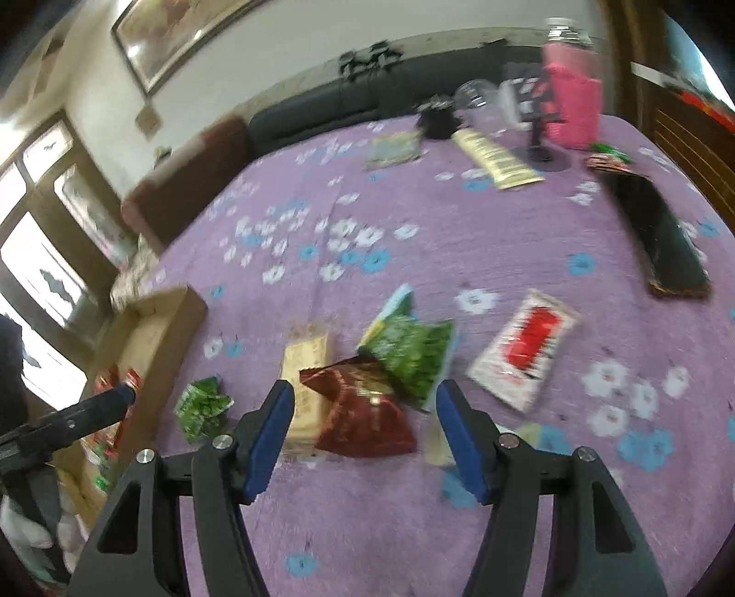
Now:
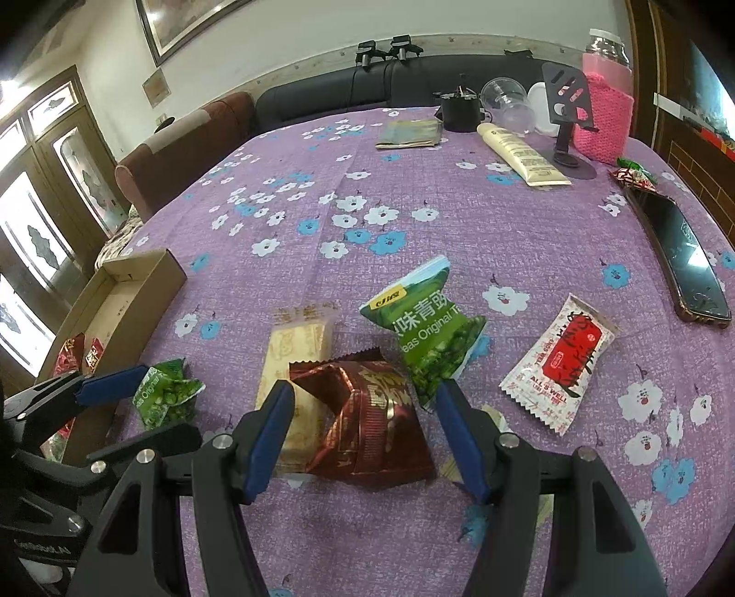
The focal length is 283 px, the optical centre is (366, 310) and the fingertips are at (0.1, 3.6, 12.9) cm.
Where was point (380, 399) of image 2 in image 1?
[366, 391]
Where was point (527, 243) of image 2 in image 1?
[497, 246]
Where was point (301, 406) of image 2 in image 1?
[311, 403]
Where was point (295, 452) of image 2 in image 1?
[308, 439]
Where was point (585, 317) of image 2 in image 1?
[544, 308]
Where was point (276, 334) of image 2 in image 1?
[289, 348]
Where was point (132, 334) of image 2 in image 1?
[166, 361]
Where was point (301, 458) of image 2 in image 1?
[312, 442]
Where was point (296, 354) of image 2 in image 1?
[305, 363]
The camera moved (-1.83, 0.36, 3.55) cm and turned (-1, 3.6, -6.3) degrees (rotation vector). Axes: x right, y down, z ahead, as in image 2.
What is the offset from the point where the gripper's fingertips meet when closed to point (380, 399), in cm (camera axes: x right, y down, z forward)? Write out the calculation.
Same point in image 1: (366, 391)
Lens distortion: small
Corrected for the turn = (366, 391) rotated by (1, -3.6, 6.3) degrees = (340, 384)
Disparity in x = 340 - 380 = -40 px
Pixels from centre = 340 - 366 = -26 px
Depth = (focal length · move right - pixels from centre · move ahead) / disparity = (283 · (-1.83) - (-26) · 3.55) / (-40) = (-517.89 - (-92.3)) / (-40) = -425.59 / (-40) = 10.6 cm
Right of the camera = (x - centre x) · depth / focal length = (380 - 366) · 10.6 / 283 = 0.5 cm
Down from the camera = (y - centre y) · depth / focal length = (399 - 310) · 10.6 / 283 = 3.3 cm
From the fingertips = (right, down, depth) - fingertips = (0.5, 3.3, 10.6) - (0.1, 3.6, 12.9) = (0.4, -0.3, -2.3) cm
Between the fingers? yes
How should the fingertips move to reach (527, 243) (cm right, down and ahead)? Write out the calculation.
Same point in image 1: (497, 246)
Lens distortion: too large to triangulate
Estimated depth ≈ 16.9 cm
Right of the camera ≈ 11.2 cm
Down from the camera ≈ -4.7 cm
From the fingertips = (right, down, depth) - fingertips = (11.2, -4.7, 16.9) - (0.1, 3.6, 12.9) = (11.1, -8.3, 4.0) cm
Between the fingers? no
